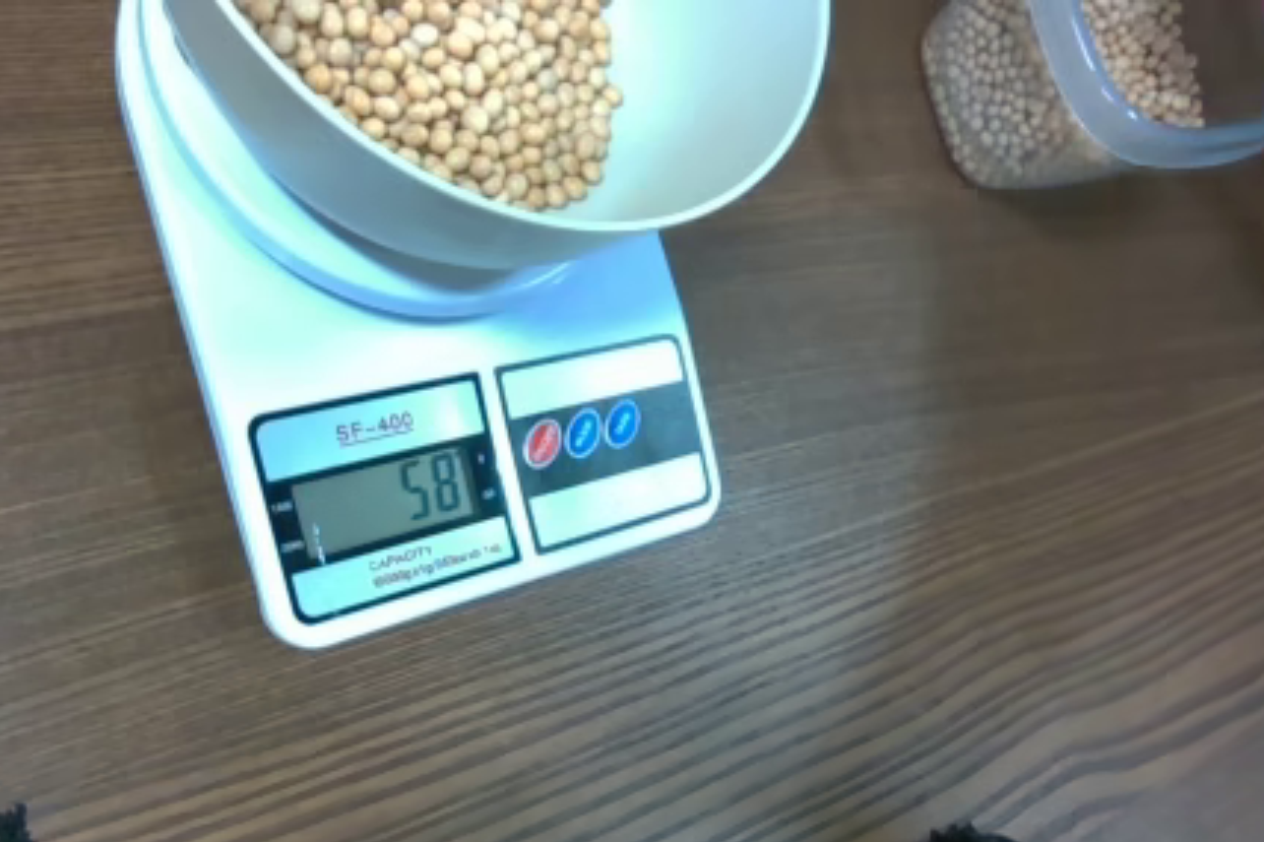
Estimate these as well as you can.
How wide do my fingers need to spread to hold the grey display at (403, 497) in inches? 0.8
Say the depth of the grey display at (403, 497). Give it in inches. 10.3
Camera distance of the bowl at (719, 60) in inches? 10.3
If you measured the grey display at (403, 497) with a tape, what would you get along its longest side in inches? 1.9
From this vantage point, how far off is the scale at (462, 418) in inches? 10.6
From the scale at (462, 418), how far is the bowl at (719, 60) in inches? 4.8
